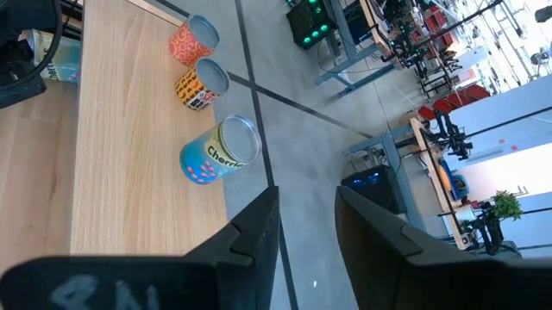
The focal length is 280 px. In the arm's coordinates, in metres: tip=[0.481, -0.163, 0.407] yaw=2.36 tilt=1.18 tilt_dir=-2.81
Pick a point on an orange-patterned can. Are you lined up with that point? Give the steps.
Orange-patterned can: pixel (194, 41)
Spot straight below the gripper: (81, 285)
Gap right in the picture ≈ 0.013 m
Gap up in the picture ≈ 0.339 m
Picture right, in the arm's axes = (cos(yaw), sin(yaw)) = (cos(2.36), sin(2.36)) = (-0.710, 0.704)
Picture up, in the arm's axes = (-sin(yaw), cos(yaw)) = (-0.704, -0.710)
Move = gap right × picture right + gap up × picture up = 0.013 × (-0.710, 0.704) + 0.339 × (-0.704, -0.710) = (-0.248, -0.232) m
New position = tip + move = (0.481, -0.163) + (-0.248, -0.232) = (0.233, -0.395) m
Distance to move = √((-0.248)² + (-0.232)²) = 0.340 m
Lined up (within 0.02 m)? 0.340 ≥ 0.02, so no
